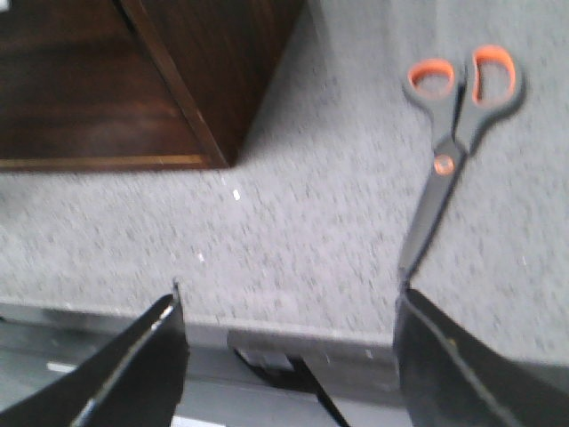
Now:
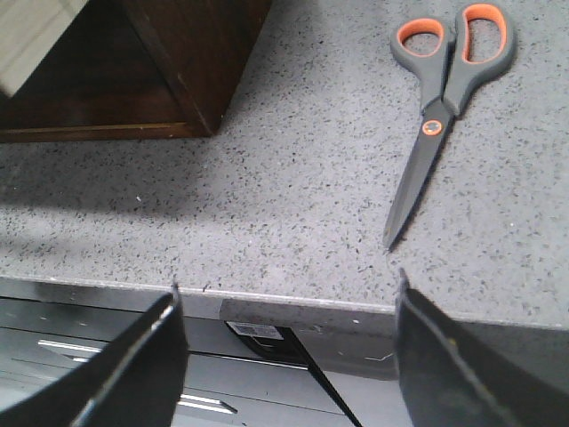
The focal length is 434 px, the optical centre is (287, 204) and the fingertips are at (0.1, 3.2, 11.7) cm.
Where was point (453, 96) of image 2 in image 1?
[463, 134]
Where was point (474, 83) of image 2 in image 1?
[484, 122]
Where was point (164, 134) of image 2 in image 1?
[182, 166]
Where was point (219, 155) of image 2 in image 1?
[234, 187]
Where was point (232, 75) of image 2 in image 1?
[248, 111]
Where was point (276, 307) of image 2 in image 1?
[290, 338]
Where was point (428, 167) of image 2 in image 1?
[439, 203]
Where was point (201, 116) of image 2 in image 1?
[218, 149]
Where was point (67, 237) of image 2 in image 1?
[85, 266]
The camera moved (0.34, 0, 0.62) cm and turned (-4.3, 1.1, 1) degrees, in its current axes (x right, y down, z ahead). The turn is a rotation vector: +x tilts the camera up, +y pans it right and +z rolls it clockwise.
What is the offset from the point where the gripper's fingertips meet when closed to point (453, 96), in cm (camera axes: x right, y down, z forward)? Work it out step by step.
In image 1: (463, 134)
Lens distortion: small
Corrected for the turn = (463, 134) rotated by (4.3, -1.1, -1) degrees = (454, 98)
Parallax in y = 98 - 96 = 2 px, too small to triangulate
Depth by eye ≈ 26.0 cm
Right of the camera ≈ 9.8 cm
Down from the camera ≈ -6.4 cm
From the fingertips = (right, down, depth) - fingertips = (9.8, -6.4, 26.0) - (0.1, 3.2, 11.7) = (9.7, -9.6, 14.3) cm
Is that point where the fingertips would close? no
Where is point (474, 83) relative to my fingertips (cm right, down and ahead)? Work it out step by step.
In image 1: (484, 122)
Lens distortion: small
Corrected for the turn = (484, 122) rotated by (4.3, -1.1, -1) degrees = (476, 85)
Parallax in x = 476 - 474 = 2 px, too small to triangulate
Depth by eye ≈ 26.5 cm
Right of the camera = (x - centre x) × depth / focal length = (474 - 287) × 26.5 / 434 = 11.4 cm
Down from the camera = (y - centre y) × depth / focal length = (83 - 204) × 26.5 / 434 = -7.4 cm
From the fingertips = (right, down, depth) - fingertips = (11.4, -7.4, 26.5) - (0.1, 3.2, 11.7) = (11.3, -10.6, 14.8) cm
Is that point where the fingertips would close? no
